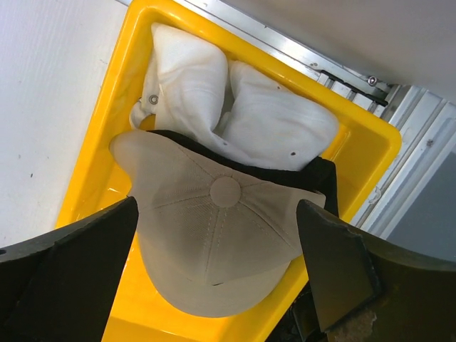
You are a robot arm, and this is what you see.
**Along the line the hand is pointing, how far ahead of the fingertips does the yellow tray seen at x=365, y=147 lie?**
105 millimeters

**Which way is the yellow tray, left or right of the gripper jaws?**
Right

